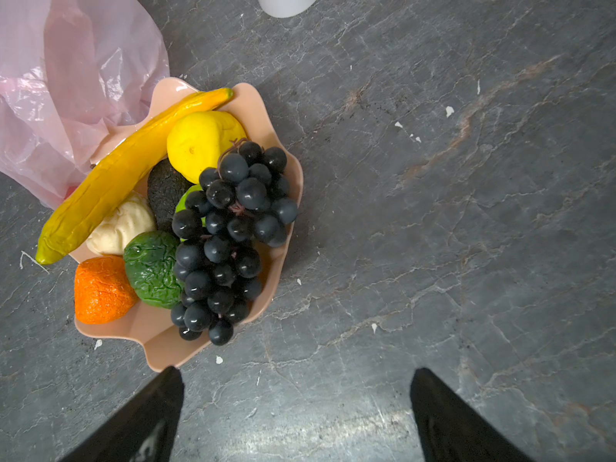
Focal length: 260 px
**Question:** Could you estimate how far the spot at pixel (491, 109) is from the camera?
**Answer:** 25.1 centimetres

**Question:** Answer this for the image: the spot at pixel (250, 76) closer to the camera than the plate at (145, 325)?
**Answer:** no

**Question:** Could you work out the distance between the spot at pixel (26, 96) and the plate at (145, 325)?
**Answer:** 22.6 centimetres

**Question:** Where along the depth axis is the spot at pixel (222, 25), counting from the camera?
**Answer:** 34.8 centimetres

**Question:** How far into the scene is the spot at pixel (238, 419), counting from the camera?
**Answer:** 24.7 centimetres

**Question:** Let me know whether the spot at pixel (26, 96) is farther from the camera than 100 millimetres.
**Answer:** yes

